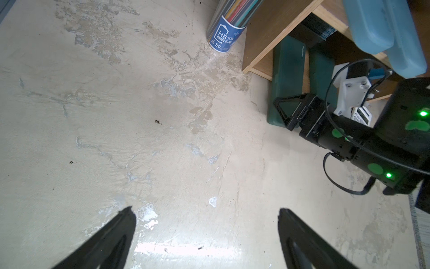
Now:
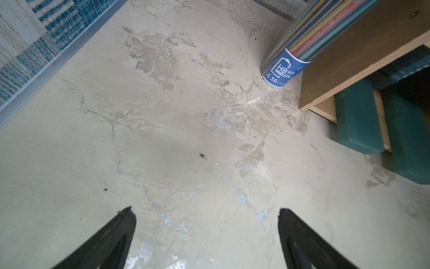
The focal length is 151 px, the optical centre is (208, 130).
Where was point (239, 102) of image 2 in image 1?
[188, 70]
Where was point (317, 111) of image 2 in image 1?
[256, 72]
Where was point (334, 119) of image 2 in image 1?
[270, 78]
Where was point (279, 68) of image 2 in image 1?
[220, 34]
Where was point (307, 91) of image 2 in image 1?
[247, 54]
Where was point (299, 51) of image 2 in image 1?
[233, 17]
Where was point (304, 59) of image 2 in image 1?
[238, 25]
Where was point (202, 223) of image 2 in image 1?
[164, 174]
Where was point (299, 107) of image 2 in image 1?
[242, 70]
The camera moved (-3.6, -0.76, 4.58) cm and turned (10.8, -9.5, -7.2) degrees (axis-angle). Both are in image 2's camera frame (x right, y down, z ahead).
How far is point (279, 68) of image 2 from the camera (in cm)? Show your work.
Same point in image 1: (220, 34)
Lens distortion: small, but non-square pixels can throw off triangulation
Depth by eye ≈ 27.8 cm
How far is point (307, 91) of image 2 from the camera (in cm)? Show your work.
Same point in image 1: (247, 54)
Lens distortion: small
Without the rotation = (247, 54) rotated by (-10.8, 9.5, 7.2) degrees = (279, 90)
Disparity in x = 279 - 307 = -28 px
Pixels from centre = 279 - 208 = 71 px
Depth = (focal length * move right - pixels from centre * move ahead) / disparity = (151 * (-3.6) - 71 * 4.58) / (-28) = (-543.6 - 325.18) / (-28) = -868.78 / (-28) = 31.0 cm
